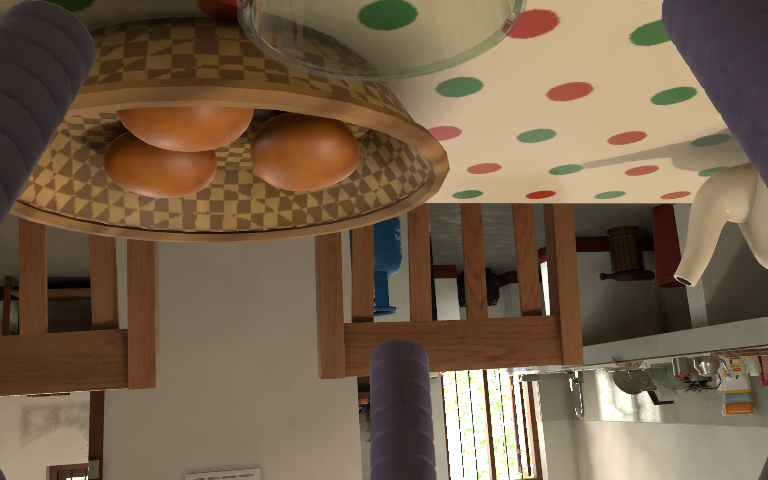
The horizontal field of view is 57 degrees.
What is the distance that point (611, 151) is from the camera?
590mm

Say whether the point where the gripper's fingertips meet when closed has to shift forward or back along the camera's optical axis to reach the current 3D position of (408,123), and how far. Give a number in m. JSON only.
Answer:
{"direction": "forward", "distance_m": 0.231}

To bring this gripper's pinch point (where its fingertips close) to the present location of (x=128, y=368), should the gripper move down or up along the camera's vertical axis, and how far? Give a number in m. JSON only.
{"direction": "down", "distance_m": 0.178}

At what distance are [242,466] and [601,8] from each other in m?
2.009

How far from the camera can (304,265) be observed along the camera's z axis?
2.305 metres

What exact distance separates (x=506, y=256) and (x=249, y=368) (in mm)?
3309

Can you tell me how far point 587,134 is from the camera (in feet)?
1.792

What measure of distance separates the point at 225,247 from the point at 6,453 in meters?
3.682

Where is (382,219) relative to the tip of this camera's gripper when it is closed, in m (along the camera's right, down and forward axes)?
(-0.001, -0.001, 0.402)

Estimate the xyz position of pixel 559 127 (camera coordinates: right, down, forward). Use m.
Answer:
(0.131, -0.084, 0.528)

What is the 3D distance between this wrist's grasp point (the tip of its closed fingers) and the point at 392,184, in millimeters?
378

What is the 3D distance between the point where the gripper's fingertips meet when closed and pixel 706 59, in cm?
5.7

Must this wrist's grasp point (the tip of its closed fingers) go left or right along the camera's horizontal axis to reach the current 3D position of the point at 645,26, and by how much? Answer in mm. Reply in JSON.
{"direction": "right", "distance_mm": 142}

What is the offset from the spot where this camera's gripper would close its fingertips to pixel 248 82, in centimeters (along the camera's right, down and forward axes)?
(-6.0, -5.5, 18.3)

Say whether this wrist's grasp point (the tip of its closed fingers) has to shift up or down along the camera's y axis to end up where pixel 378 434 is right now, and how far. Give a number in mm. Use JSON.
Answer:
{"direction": "down", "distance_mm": 56}

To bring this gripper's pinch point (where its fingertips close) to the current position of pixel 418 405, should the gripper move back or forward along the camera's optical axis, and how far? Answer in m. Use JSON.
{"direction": "forward", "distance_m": 0.024}

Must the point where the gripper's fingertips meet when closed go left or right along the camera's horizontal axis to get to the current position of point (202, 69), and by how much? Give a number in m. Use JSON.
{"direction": "left", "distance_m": 0.082}

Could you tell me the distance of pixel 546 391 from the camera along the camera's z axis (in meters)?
5.874

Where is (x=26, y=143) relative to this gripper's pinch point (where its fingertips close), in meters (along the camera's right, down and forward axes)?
(-0.045, 0.002, -0.040)

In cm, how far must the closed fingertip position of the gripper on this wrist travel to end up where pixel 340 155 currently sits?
32.4
